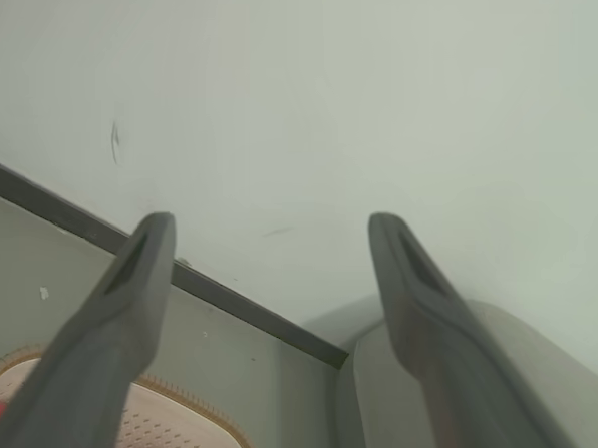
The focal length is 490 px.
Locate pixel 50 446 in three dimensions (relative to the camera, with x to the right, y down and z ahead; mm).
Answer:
(-30, 27, 59)

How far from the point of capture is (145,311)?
0.275ft

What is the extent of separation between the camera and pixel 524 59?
55.6 cm

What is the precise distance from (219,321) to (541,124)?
57.0 centimetres

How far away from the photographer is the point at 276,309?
858 millimetres

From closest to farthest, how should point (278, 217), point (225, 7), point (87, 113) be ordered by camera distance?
point (225, 7)
point (87, 113)
point (278, 217)

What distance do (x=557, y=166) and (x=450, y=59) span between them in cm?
23.1

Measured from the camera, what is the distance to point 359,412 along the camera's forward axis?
0.78m

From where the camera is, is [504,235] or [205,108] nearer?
[205,108]

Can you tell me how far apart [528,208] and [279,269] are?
38.3cm

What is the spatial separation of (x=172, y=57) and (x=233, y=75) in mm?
73

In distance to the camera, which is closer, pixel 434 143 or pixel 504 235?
pixel 434 143

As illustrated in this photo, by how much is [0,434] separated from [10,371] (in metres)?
0.41

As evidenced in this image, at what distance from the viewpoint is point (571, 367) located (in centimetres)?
79.7

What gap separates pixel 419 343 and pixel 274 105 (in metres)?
0.54

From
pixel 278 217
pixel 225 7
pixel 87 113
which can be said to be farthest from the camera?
pixel 278 217

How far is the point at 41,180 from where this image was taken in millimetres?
650

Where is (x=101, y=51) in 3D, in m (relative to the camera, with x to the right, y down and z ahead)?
(-0.223, -0.196, 0.533)

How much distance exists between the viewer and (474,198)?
2.298ft

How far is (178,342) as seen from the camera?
2.430 feet

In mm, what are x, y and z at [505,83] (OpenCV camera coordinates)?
(248, -169, 578)

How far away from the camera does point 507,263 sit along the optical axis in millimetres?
788

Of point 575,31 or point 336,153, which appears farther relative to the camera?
point 336,153
